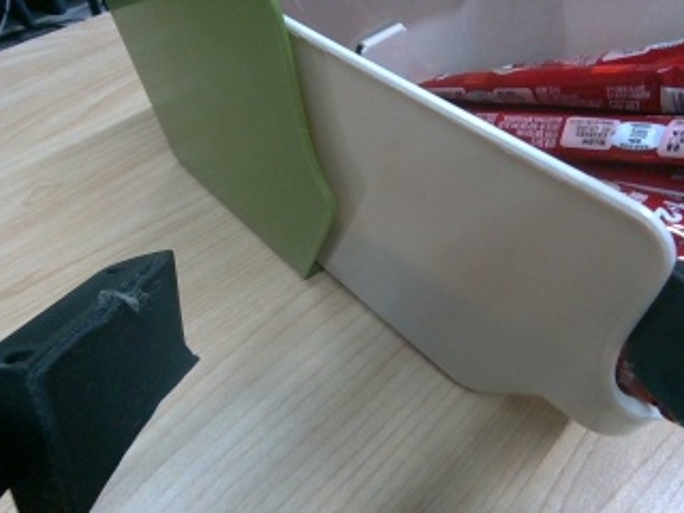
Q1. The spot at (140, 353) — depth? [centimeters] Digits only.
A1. 7.7

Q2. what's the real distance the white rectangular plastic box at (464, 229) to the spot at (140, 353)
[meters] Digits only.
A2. 0.066

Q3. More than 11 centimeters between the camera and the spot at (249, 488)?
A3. yep

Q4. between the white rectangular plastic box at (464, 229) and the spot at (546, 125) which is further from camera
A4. spot at (546, 125)

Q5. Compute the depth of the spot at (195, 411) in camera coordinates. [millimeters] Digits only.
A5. 176

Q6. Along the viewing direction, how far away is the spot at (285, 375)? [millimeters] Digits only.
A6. 182

